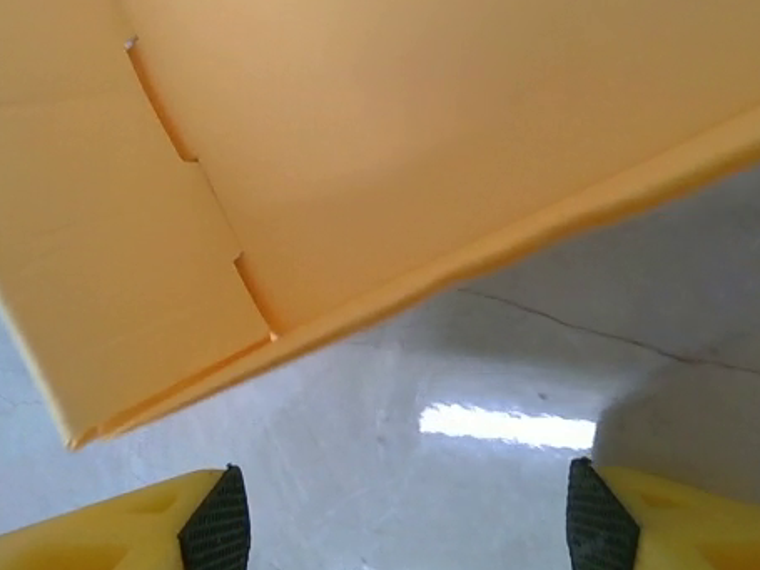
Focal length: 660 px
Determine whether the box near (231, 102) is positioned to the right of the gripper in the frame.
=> no
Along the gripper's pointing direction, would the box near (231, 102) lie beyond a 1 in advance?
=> yes
